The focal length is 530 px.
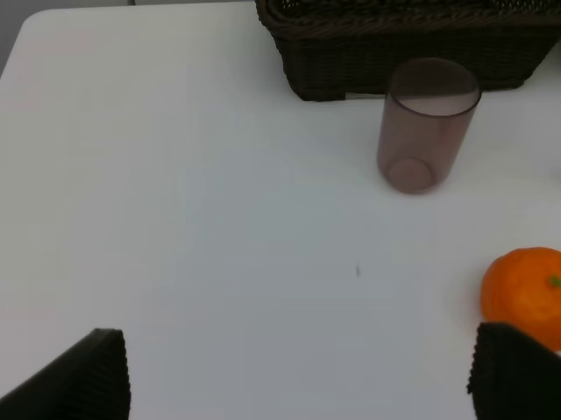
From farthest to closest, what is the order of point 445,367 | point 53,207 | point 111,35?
1. point 111,35
2. point 53,207
3. point 445,367

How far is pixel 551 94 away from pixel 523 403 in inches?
20.87

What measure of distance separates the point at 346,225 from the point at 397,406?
153 millimetres

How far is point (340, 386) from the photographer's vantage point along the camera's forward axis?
36.3cm

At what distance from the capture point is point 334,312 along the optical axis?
1.308 ft

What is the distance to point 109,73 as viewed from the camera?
0.590m

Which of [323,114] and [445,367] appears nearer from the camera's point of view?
[445,367]

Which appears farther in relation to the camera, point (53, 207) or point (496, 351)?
point (53, 207)

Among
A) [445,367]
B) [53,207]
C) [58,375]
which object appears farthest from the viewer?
[53,207]

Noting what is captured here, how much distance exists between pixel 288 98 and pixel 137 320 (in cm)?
27.9

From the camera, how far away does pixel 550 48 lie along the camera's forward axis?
477 millimetres

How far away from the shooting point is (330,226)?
451 mm

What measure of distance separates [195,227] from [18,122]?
0.234 metres

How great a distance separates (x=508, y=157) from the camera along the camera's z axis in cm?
49.5

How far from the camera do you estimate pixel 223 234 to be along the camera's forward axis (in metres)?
0.448

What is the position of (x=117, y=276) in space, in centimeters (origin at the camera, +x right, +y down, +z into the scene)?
(-12.7, 5.6, 42.3)

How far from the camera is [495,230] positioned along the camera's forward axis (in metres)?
0.445

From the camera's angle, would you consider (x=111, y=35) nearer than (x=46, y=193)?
No

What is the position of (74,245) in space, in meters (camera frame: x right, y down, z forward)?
(-0.169, 0.033, 0.443)

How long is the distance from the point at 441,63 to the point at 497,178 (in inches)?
5.24

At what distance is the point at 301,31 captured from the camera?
0.446 m

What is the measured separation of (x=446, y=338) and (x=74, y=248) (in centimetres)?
29.9

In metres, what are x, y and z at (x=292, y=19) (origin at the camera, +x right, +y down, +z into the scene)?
(0.012, -0.157, 0.453)
